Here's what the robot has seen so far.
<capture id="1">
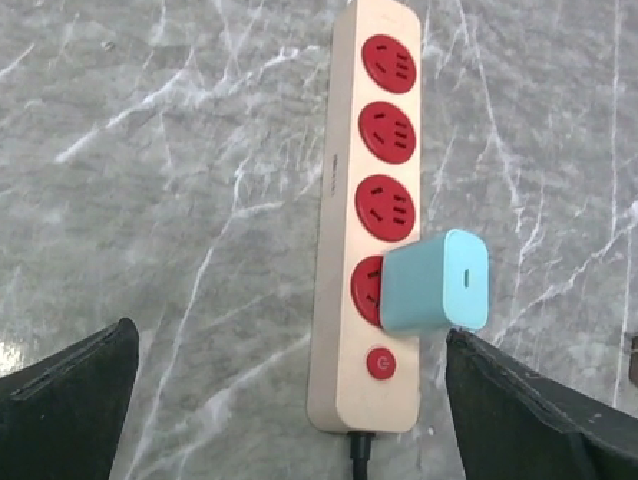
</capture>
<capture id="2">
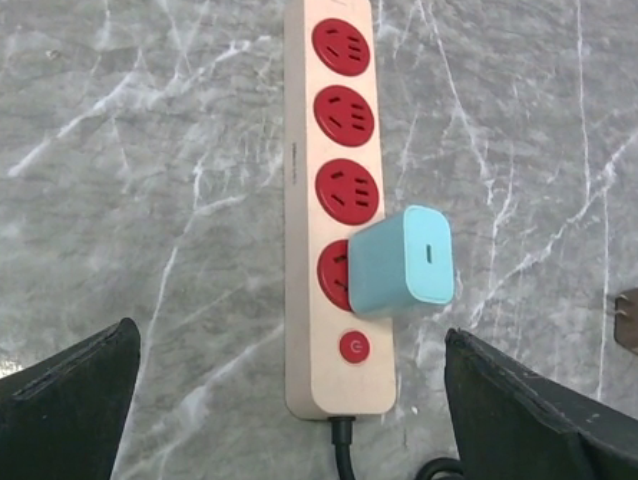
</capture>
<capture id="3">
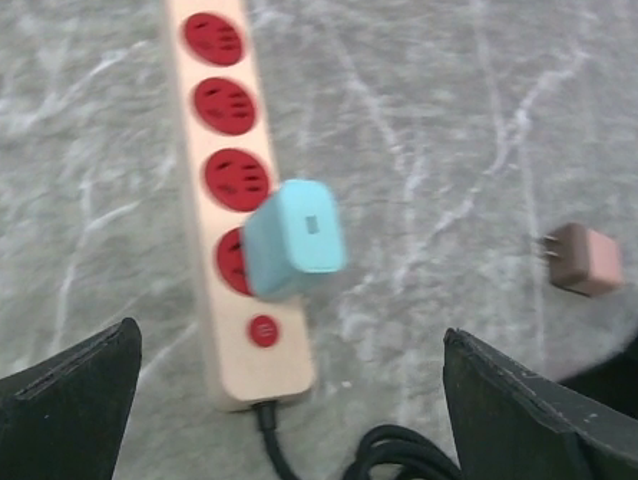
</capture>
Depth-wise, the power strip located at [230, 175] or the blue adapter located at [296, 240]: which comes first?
the blue adapter
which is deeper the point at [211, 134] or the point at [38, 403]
the point at [211, 134]
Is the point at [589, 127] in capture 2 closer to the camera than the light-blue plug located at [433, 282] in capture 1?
no
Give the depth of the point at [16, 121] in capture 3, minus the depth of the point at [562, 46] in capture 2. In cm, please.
-20.1 centimeters
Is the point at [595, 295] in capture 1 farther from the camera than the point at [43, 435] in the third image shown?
yes
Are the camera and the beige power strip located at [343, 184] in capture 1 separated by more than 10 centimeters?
yes
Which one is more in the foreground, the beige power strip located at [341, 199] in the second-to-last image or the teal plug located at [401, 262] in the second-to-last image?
the teal plug
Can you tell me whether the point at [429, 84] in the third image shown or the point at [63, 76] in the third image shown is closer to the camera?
the point at [63, 76] in the third image shown
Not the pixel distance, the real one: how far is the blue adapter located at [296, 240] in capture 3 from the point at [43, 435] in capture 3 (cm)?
14.8 centimeters
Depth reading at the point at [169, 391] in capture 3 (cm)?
26.0 centimeters
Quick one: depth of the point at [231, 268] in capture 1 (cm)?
27.2 centimeters
